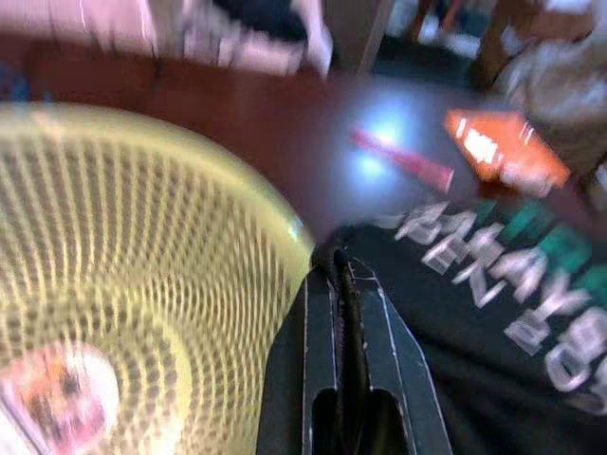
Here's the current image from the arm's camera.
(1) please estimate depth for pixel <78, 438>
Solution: 22.8 centimeters.
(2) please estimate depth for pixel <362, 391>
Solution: 6.8 centimeters.
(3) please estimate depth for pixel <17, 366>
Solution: 24.5 centimeters.
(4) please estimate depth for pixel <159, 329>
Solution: 26.8 centimeters.
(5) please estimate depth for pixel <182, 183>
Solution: 25.9 centimeters.
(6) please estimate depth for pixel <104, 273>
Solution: 27.8 centimeters.
